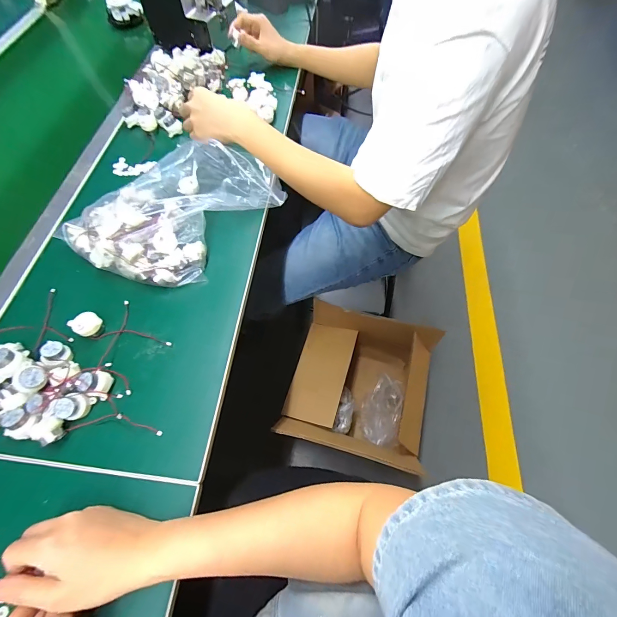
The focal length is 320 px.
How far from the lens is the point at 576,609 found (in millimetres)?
121

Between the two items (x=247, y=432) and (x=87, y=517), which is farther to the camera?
(x=247, y=432)

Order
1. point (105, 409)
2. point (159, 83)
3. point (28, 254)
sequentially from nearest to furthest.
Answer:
point (105, 409), point (28, 254), point (159, 83)

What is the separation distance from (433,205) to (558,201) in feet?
4.433

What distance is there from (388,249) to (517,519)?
2.037 ft

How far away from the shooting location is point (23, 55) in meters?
0.759

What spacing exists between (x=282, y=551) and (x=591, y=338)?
180.0cm

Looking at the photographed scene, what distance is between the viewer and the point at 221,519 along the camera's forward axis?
0.322m

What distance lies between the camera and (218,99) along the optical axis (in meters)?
0.514

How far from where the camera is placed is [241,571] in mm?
302

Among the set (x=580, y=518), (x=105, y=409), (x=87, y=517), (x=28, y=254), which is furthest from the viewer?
(x=580, y=518)

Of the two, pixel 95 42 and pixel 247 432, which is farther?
pixel 95 42

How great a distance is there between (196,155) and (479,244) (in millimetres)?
1231

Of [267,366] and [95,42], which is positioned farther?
[95,42]

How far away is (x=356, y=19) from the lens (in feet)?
4.743

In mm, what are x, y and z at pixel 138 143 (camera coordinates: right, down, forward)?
(-360, -349, 675)

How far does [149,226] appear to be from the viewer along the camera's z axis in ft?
1.552

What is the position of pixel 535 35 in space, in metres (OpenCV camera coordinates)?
(0.281, -0.338, 0.395)

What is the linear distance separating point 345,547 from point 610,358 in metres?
1.735

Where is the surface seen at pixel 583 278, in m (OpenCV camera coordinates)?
(1.340, -0.147, 1.553)

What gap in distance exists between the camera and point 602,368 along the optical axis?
1.435 meters

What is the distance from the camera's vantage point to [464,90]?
39.5 centimetres

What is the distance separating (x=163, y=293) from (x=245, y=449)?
65.7 centimetres
